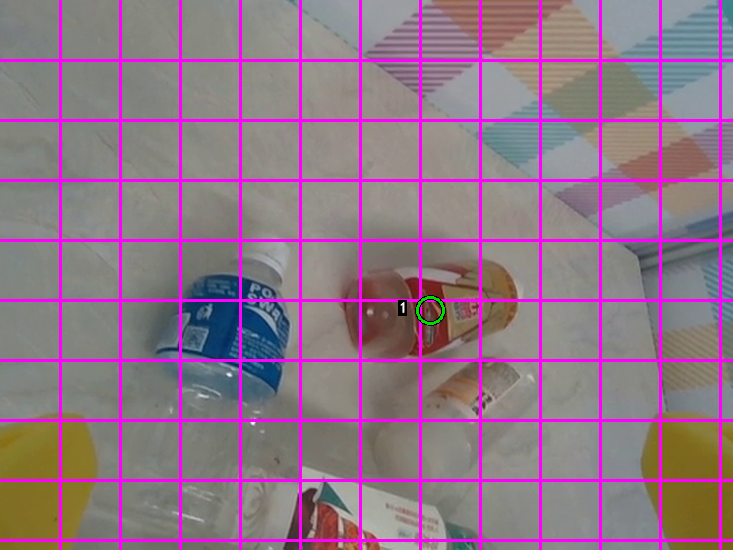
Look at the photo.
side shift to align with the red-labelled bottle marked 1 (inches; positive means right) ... 1.8
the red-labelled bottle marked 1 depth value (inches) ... 14.7
